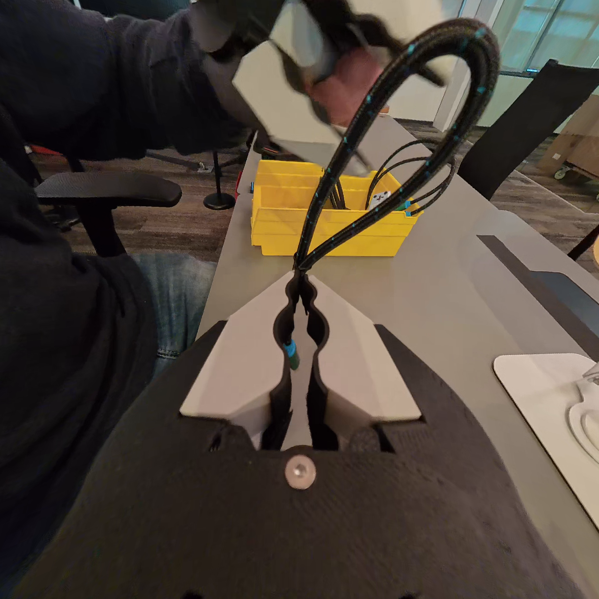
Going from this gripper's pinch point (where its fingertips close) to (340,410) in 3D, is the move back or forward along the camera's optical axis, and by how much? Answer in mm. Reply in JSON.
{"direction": "back", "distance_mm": 85}

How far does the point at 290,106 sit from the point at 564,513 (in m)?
0.412

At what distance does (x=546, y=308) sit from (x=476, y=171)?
3.109 feet

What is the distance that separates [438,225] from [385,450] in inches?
26.79

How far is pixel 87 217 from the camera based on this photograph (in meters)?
0.470

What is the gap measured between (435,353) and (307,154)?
33.3cm

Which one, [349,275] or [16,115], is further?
[349,275]

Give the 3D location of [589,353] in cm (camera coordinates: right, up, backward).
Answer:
(43.6, -8.1, -37.8)

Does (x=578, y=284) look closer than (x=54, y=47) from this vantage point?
No

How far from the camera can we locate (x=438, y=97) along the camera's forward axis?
4.252 metres

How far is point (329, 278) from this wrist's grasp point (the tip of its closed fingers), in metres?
0.301

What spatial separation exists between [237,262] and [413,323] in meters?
0.315

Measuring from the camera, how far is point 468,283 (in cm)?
47.2

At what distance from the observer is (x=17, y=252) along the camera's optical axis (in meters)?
0.228

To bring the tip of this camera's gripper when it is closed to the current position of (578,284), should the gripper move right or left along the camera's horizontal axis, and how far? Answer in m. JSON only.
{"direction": "right", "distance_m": 0.550}

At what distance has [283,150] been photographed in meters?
0.747

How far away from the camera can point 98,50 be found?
25.5cm

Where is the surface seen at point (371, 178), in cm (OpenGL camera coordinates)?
(16.4, 27.7, -57.5)

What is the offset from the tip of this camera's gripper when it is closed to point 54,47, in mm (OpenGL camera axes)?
(-234, 224, -87)

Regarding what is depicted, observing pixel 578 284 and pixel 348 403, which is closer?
pixel 348 403

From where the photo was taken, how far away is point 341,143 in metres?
0.092

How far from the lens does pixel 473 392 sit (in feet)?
1.050

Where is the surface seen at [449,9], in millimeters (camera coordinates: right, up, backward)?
(2147, 4141, -3593)

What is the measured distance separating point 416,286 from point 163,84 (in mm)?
442

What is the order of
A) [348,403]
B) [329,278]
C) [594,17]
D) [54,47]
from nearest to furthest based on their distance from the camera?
1. [348,403]
2. [54,47]
3. [329,278]
4. [594,17]

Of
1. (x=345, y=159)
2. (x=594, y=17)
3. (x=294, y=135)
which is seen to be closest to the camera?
(x=345, y=159)

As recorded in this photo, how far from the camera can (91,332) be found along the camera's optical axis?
0.280 meters
